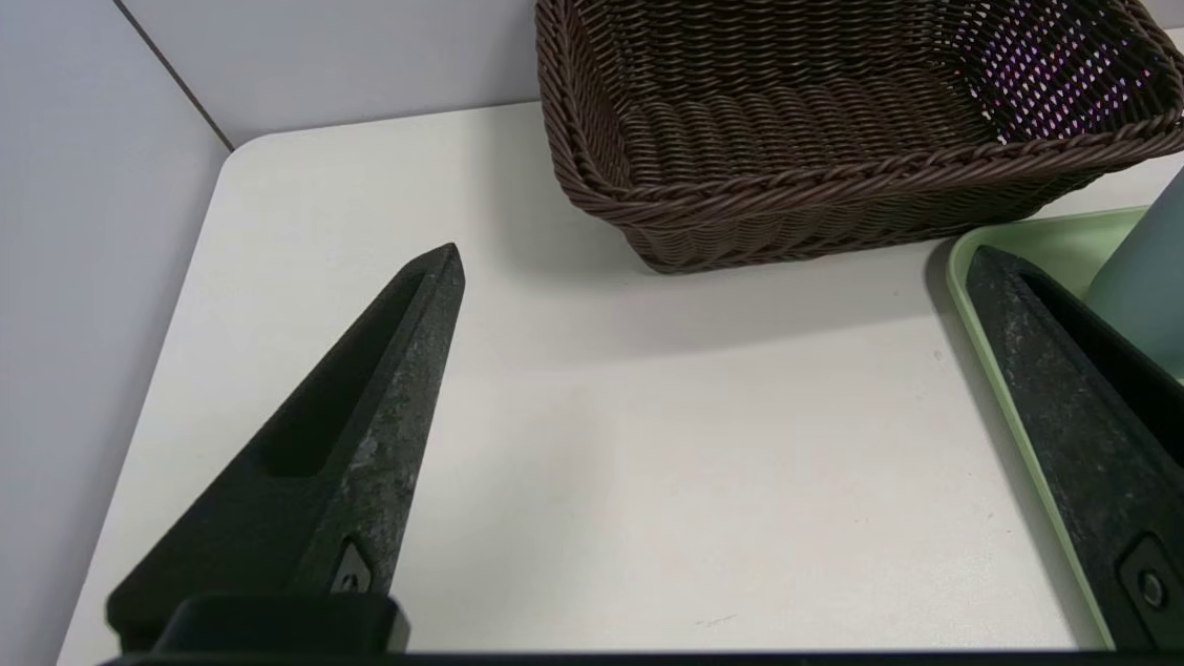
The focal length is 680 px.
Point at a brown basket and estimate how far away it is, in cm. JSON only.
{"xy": [845, 81], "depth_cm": 44.6}
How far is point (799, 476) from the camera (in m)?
0.31
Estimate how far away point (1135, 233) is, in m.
0.30
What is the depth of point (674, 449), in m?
0.32
